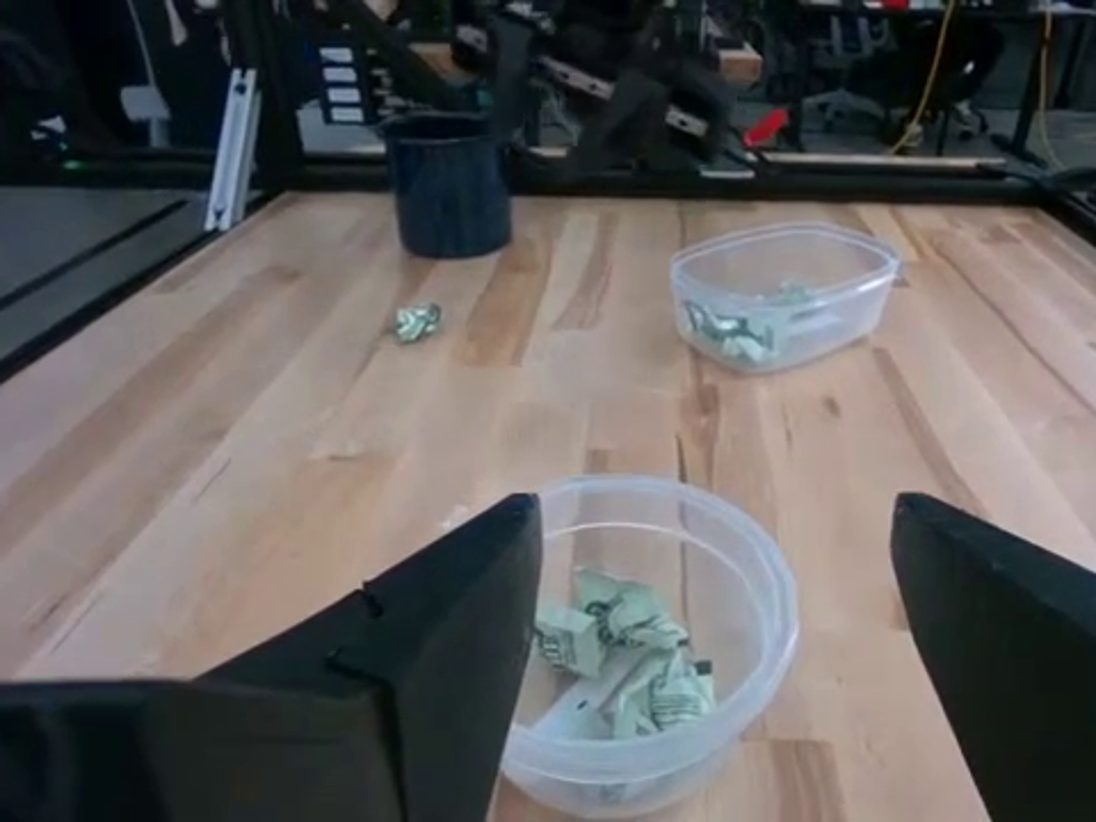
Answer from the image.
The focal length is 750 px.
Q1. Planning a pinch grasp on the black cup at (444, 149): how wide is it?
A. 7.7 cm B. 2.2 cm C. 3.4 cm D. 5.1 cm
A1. A.

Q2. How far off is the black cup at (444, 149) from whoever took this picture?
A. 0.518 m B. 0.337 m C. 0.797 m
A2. A.

